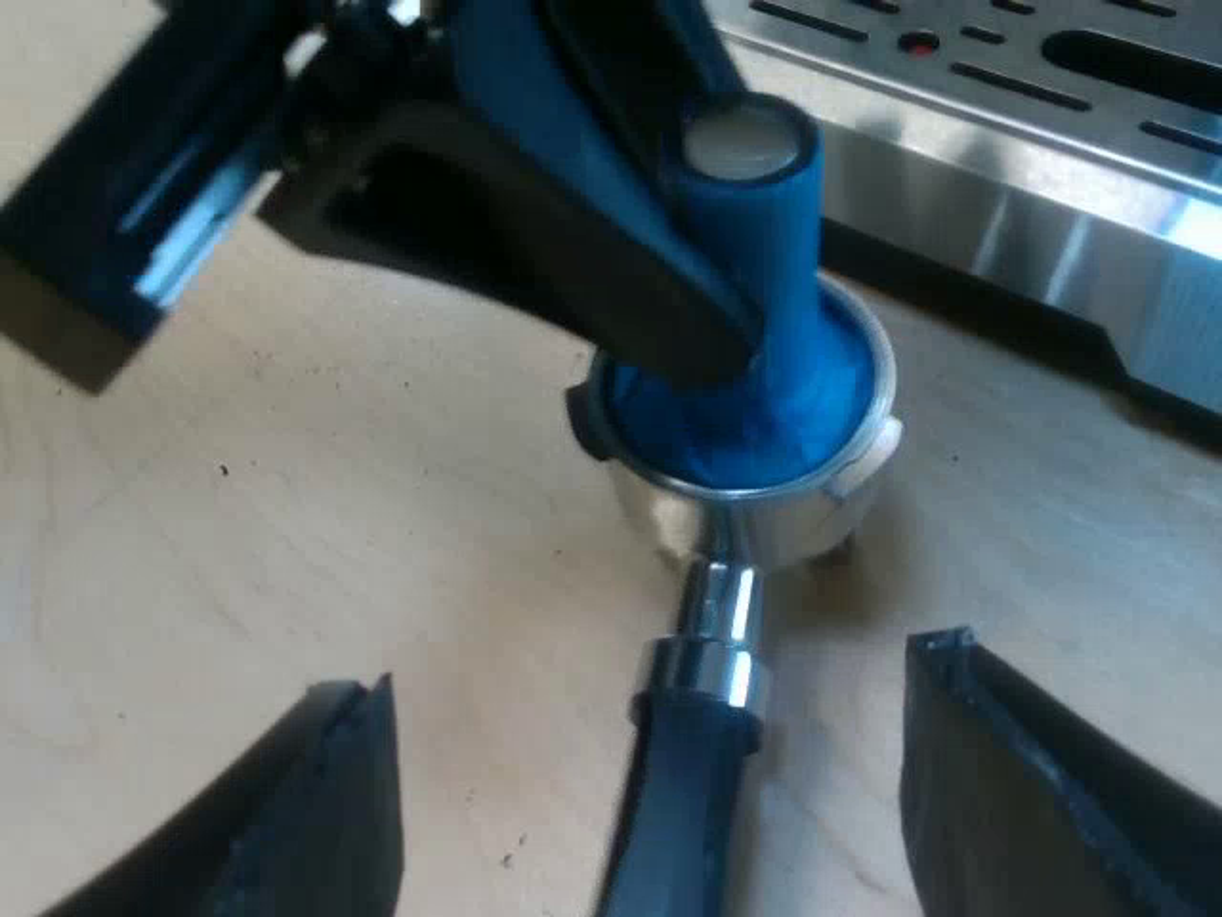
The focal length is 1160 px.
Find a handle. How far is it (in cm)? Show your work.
Location: (697, 740)
Edge pixels: (623, 800), (730, 821)
Size in pixels = √((730 - 623)² + (821 - 800)²) = 109 px
Real size ≈ 2.0 cm
Depth = focal length × real size / size in pixels = 1160 × 2.0 / 109 = 21.3 cm
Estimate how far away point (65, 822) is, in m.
0.255
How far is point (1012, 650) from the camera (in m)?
0.255
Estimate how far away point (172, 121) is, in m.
0.132
